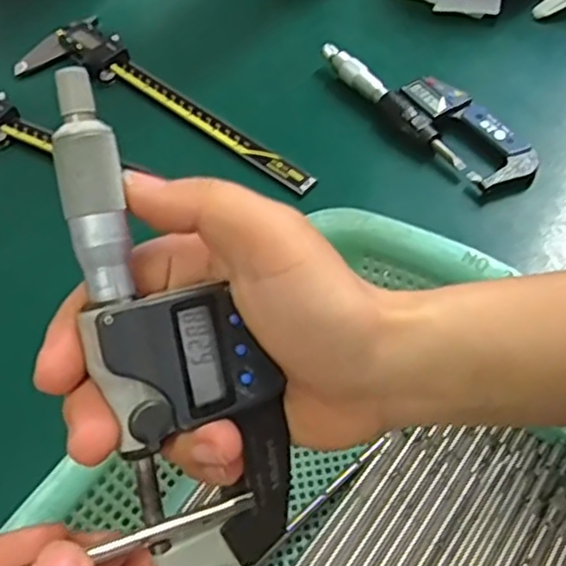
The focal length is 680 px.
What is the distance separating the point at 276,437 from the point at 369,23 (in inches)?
16.25

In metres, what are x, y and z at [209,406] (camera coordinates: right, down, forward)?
(-0.021, 0.036, 0.211)

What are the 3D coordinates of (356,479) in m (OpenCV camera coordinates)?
(0.036, 0.094, 0.336)

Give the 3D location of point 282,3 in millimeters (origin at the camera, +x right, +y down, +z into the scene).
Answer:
(-1, -253, 592)

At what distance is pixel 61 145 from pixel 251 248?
0.204 feet

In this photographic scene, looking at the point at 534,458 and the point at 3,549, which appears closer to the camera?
the point at 3,549

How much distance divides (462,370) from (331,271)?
2.13 inches

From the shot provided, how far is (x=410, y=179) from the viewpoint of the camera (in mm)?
449

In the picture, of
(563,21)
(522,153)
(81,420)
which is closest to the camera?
(81,420)

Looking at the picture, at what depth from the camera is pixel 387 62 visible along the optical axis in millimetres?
510

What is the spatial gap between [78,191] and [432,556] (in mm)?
216

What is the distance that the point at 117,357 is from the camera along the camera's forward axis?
0.196 m

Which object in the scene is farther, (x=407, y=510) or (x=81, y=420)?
(x=407, y=510)

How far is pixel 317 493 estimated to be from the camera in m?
0.343

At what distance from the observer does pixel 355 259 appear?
34.1 centimetres

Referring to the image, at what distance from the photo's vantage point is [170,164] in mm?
486

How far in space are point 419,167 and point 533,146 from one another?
0.258 ft

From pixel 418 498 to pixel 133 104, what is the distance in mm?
359

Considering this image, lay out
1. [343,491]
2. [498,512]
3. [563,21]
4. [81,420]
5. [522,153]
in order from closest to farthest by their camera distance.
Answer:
1. [81,420]
2. [498,512]
3. [343,491]
4. [522,153]
5. [563,21]

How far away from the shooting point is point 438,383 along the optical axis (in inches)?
8.39

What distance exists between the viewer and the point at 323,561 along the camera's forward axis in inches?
12.69

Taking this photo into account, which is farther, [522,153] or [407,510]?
[522,153]

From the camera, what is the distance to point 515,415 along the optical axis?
233 mm
